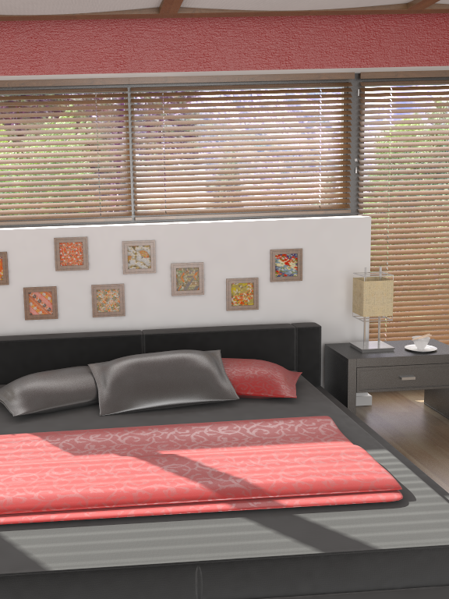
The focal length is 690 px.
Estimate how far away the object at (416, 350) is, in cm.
408.6
